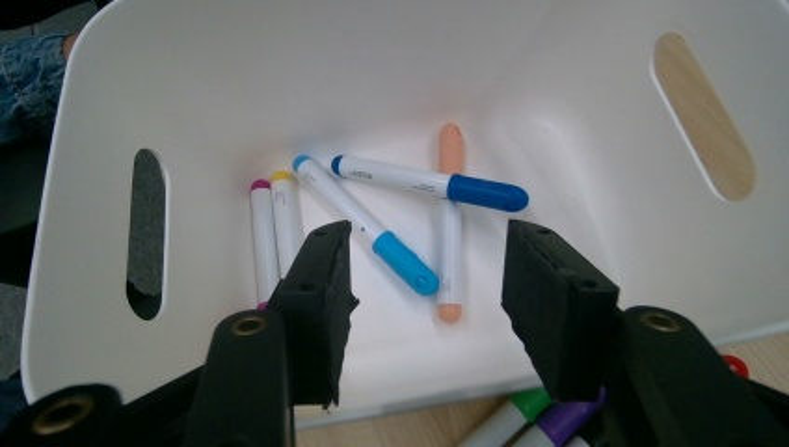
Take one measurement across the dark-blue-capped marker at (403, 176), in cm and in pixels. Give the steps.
Physical size ≈ 13.2 cm
Opposite edges: (332, 162), (527, 201)
Size in pixels = √((527 − 332)² + (201 − 162)²) = 199 px
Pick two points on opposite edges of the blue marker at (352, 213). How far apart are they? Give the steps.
Physical size ≈ 13.1 cm
Opposite edges: (295, 158), (434, 291)
Size in pixels = √((434 − 295)² + (291 − 158)²) = 192 px
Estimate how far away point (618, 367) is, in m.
0.068
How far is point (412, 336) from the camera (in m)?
0.247
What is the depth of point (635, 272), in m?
0.233
